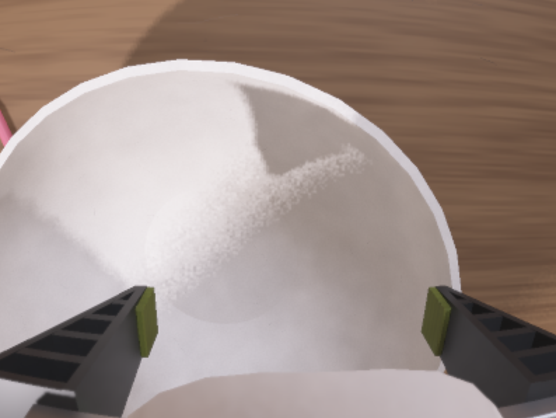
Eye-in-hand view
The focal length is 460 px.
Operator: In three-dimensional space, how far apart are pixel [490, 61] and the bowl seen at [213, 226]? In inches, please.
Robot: approx. 5.9 inches
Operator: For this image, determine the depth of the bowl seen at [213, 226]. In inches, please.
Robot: approx. 8.2 inches
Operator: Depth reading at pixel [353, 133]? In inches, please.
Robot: approx. 5.7 inches
